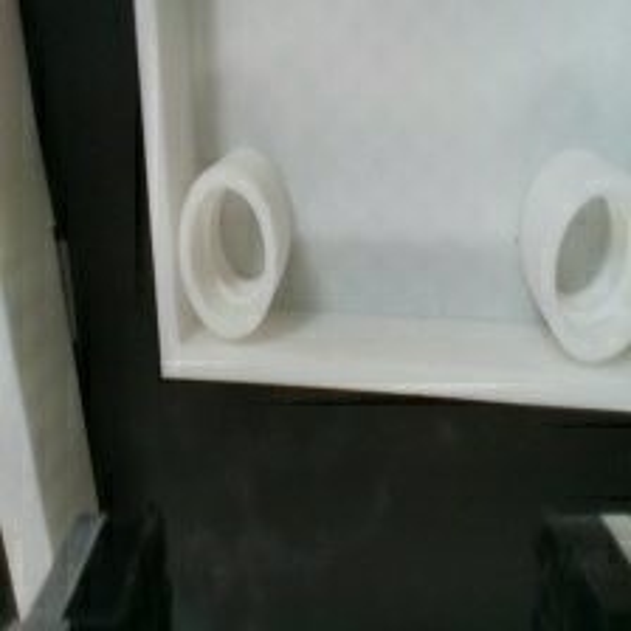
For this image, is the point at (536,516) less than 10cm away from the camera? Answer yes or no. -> No
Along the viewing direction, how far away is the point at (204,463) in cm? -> 19cm
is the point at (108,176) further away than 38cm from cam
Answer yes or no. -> No
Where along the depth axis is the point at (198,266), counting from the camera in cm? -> 15cm
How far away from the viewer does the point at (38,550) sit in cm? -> 18cm
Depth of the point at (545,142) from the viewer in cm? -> 15cm
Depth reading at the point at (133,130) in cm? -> 17cm
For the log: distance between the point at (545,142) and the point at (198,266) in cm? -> 12cm
